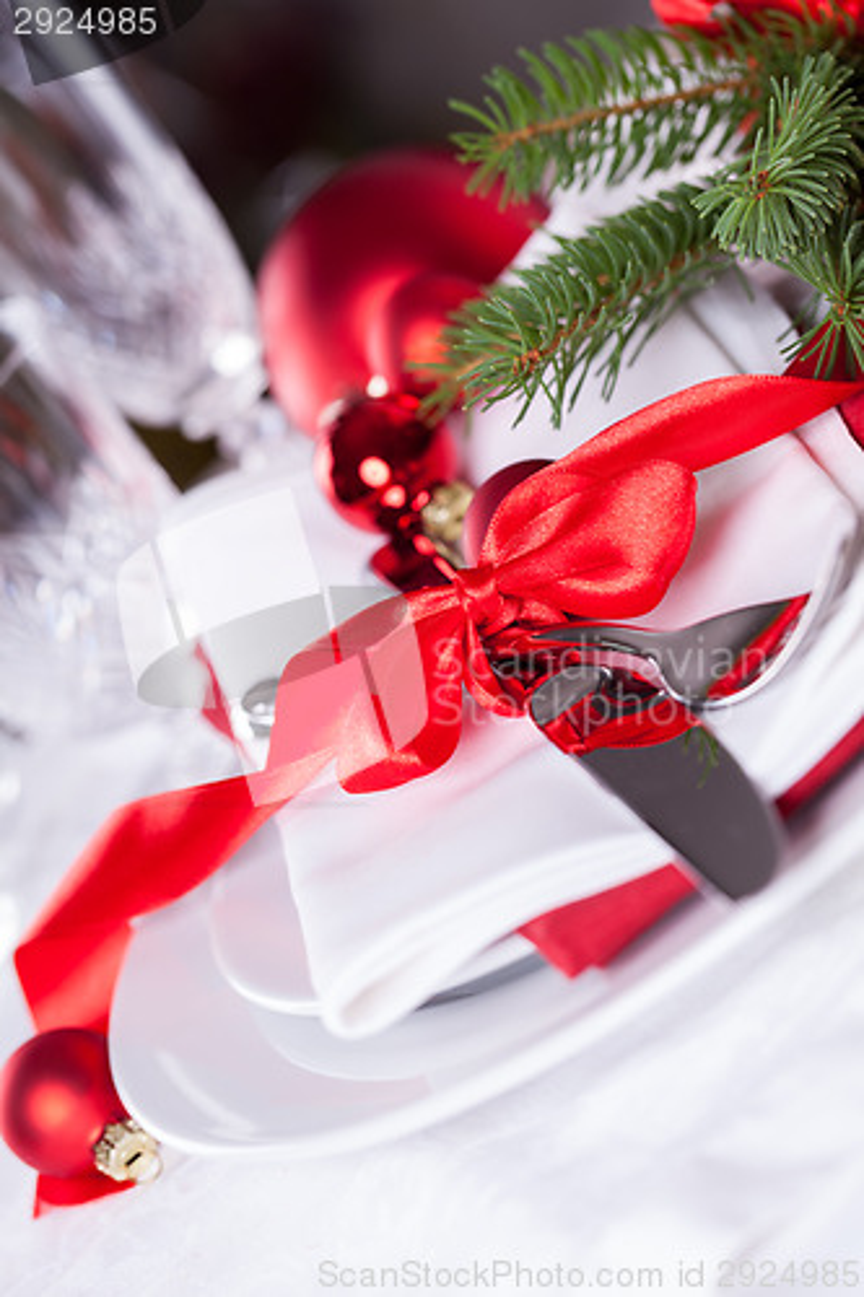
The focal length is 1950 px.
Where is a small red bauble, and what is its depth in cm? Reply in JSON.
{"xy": [382, 463], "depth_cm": 60.9}
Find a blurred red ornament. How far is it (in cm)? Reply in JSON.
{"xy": [377, 276], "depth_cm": 76.9}
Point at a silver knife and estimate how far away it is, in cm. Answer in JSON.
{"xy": [686, 800], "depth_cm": 50.2}
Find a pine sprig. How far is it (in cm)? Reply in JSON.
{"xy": [629, 102], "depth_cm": 55.7}
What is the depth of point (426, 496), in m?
0.614
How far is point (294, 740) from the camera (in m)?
0.519
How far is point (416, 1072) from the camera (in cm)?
52.3
